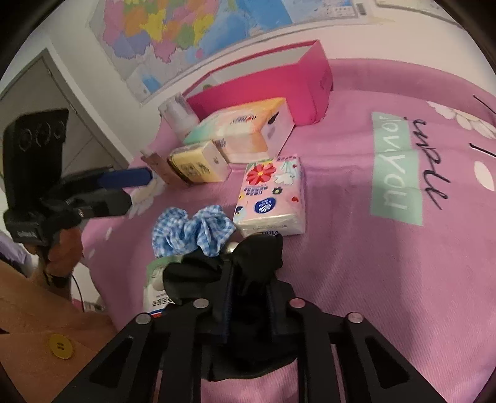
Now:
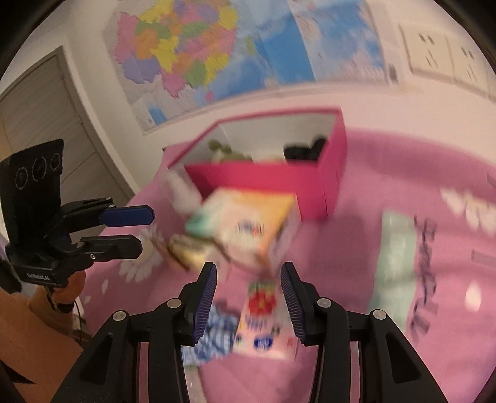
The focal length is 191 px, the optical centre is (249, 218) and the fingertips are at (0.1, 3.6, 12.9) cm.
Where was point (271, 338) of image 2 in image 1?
[273, 197]
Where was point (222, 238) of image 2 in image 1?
[218, 134]
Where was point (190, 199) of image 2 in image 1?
[188, 119]
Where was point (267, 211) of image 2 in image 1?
[259, 107]
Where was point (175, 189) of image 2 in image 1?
[174, 112]
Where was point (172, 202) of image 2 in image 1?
[171, 125]
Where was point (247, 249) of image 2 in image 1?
[242, 133]
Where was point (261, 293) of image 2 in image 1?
[259, 166]
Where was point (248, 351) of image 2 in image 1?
[249, 216]
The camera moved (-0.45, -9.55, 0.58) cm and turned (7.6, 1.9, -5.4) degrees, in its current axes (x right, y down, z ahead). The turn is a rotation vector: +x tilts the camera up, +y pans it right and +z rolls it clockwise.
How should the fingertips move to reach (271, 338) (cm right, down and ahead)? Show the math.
In image 1: (273, 197)
Lens distortion: too large to triangulate
Estimated depth ≈ 13.7 cm
Right of the camera ≈ 1.8 cm
Down from the camera ≈ 10.1 cm
From the fingertips = (right, down, depth) − fingertips = (1.8, 10.1, 13.7) − (0.1, 3.6, 12.9) = (1.7, 6.5, 0.8) cm
Between the fingers? no
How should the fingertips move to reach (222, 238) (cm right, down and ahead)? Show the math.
In image 1: (218, 134)
Lens distortion: too large to triangulate
Estimated depth ≈ 20.9 cm
Right of the camera = (x − centre x) × depth / focal length = (222 − 249) × 20.9 / 191 = -3.0 cm
Down from the camera = (y − centre y) × depth / focal length = (238 − 218) × 20.9 / 191 = 2.2 cm
From the fingertips = (right, down, depth) − fingertips = (-3.0, 2.2, 20.9) − (0.1, 3.6, 12.9) = (-3.1, -1.4, 8.0) cm
Between the fingers? no
